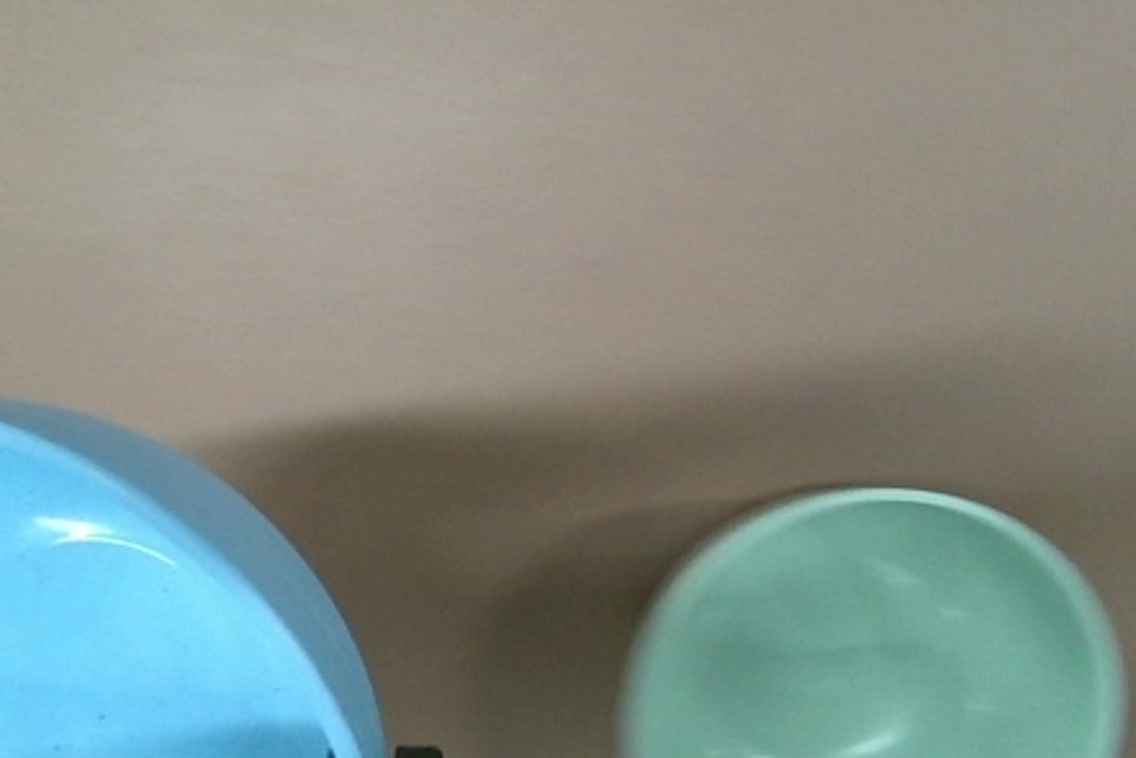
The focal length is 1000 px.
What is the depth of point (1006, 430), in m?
0.313
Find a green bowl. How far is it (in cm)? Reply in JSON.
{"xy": [877, 692], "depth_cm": 32.1}
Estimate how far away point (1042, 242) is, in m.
0.303
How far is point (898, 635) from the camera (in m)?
0.317
